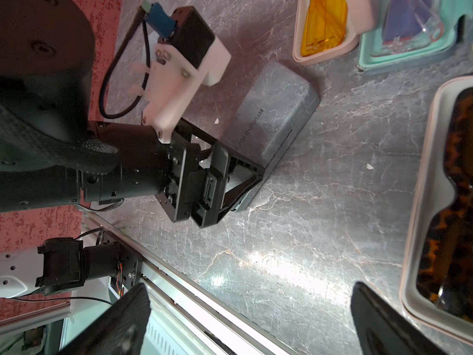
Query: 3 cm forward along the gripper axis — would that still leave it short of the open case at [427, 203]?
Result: Yes
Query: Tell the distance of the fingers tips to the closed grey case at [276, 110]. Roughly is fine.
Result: 17 cm from the fingertips.
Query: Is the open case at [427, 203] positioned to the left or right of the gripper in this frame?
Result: right
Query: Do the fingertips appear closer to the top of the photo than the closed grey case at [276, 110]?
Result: No.
